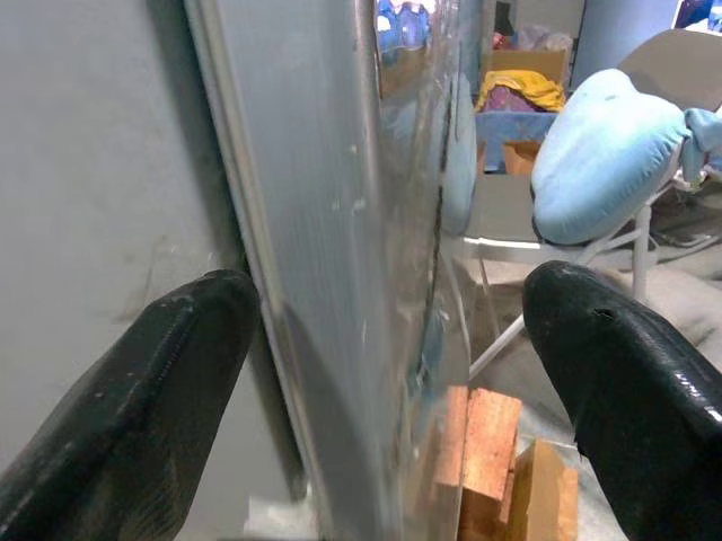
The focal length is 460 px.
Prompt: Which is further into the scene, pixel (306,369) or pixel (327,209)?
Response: pixel (306,369)

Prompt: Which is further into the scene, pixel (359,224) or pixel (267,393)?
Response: pixel (267,393)

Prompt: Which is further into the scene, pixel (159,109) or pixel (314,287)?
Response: pixel (314,287)

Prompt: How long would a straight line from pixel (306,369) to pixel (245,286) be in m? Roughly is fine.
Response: about 0.04 metres

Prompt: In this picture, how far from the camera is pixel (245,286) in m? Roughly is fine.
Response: about 0.09 metres

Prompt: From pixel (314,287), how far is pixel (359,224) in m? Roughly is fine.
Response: about 0.02 metres

